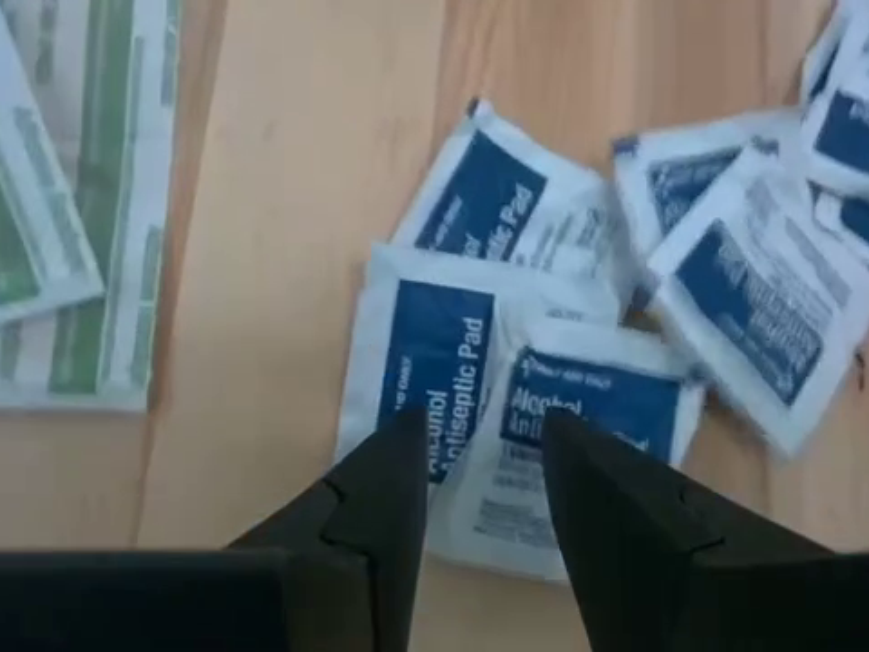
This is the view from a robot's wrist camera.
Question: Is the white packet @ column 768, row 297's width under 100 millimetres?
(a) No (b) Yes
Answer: b

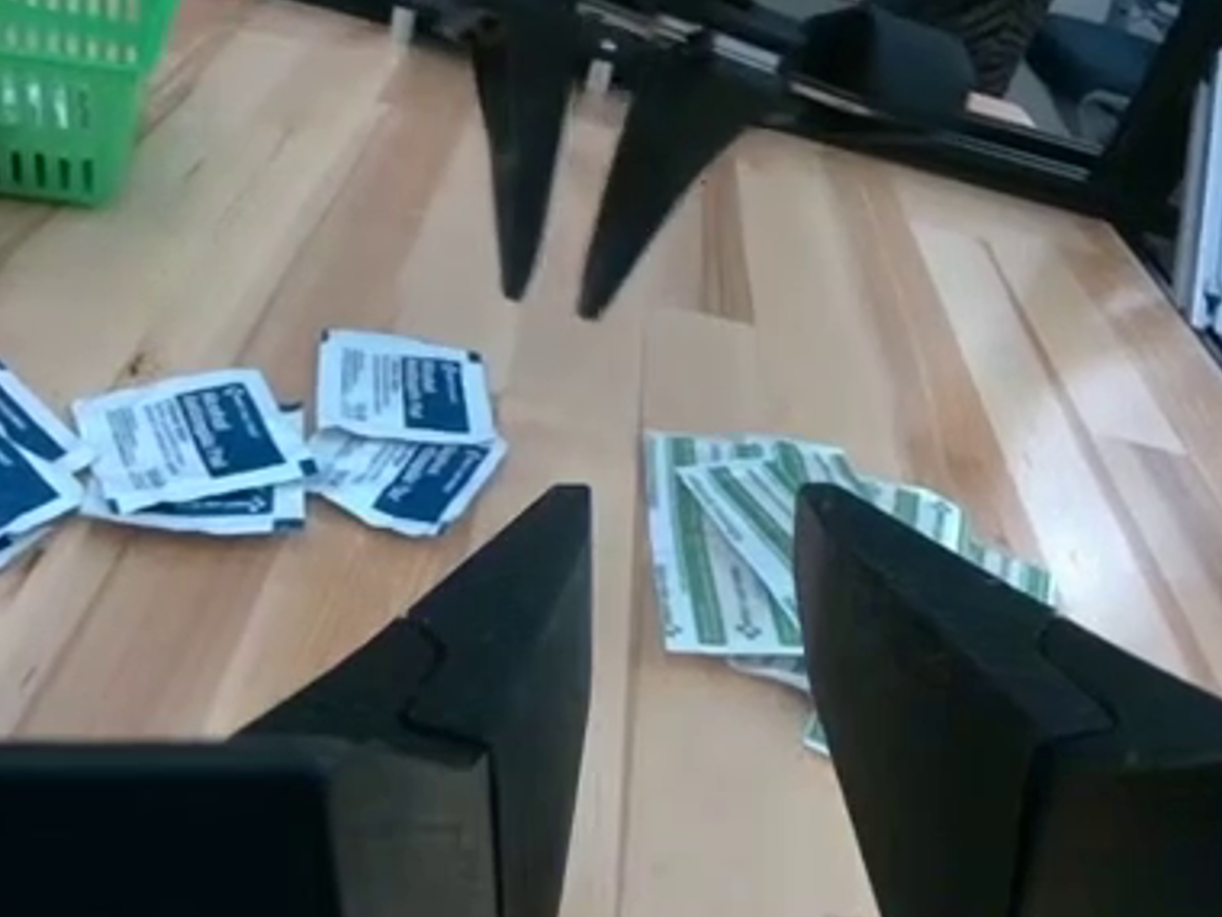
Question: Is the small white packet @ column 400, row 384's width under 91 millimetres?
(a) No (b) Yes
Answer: b

